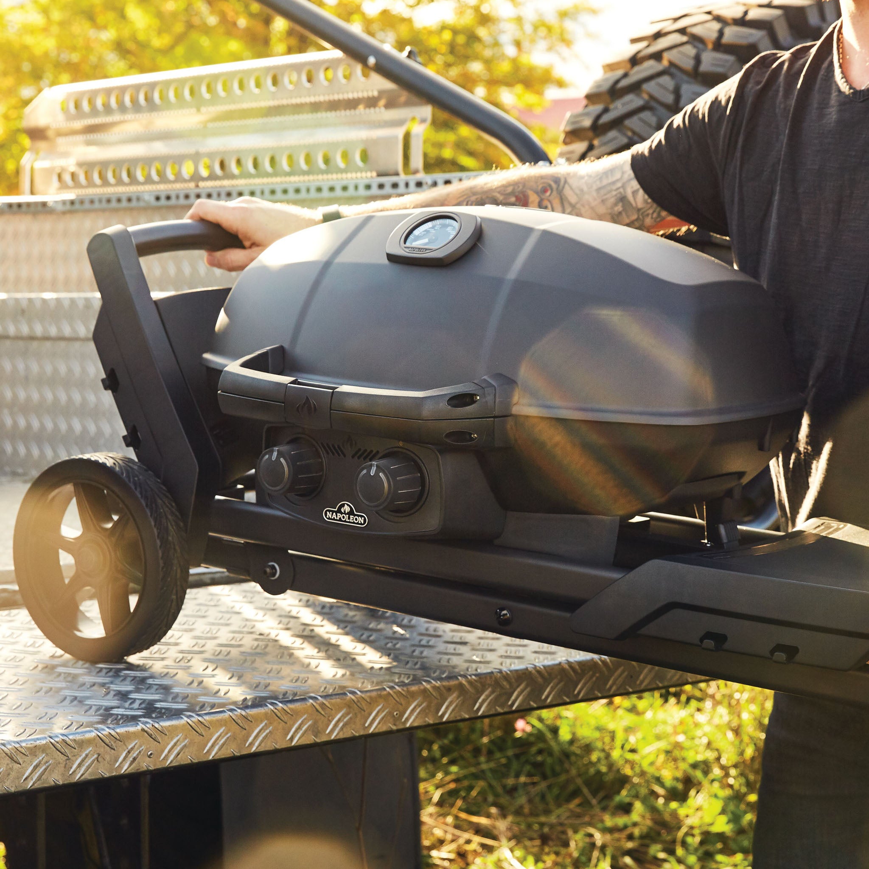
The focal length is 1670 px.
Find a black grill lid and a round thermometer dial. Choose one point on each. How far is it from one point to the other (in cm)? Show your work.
Black grill lid: at (516, 320), depth ≈ 164.7 cm
Round thermometer dial: at (433, 234), depth ≈ 173.8 cm
Offset across the image ≈ 12.6 cm
Depth offset = 173.8 − 164.7 = 9.1 cm
Total distance = √(offset across the image² + depth offset²) = √(12.6² + 9.1²) = 15.5 cm
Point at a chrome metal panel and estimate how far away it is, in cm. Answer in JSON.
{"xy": [222, 128], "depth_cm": 354.6}
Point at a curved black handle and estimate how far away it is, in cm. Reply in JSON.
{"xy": [366, 405], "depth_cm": 168.2}
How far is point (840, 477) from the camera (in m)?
1.855
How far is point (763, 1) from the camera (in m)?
3.020
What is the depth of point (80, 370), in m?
2.900
